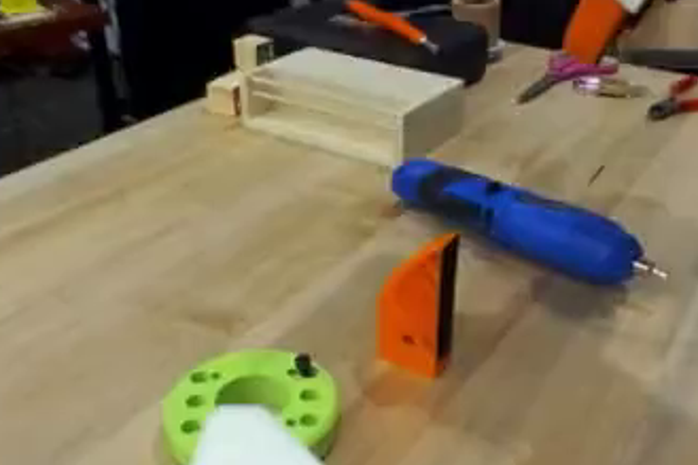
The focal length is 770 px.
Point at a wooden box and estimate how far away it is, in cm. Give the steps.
Position in the image: (346, 102)
Edge pixels: (240, 83), (454, 130)
Size in the image = sqrt((454 - 240)^2 + (130 - 83)^2) = 219 px
Real size: about 21.2 cm
Distance = focal length * real size / size in the image = 770 * 21.2 / 219 = 74.5 cm
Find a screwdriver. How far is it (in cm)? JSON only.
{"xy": [520, 221], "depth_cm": 53.5}
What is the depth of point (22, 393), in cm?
42.4
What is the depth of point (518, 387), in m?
0.439
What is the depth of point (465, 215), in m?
0.569
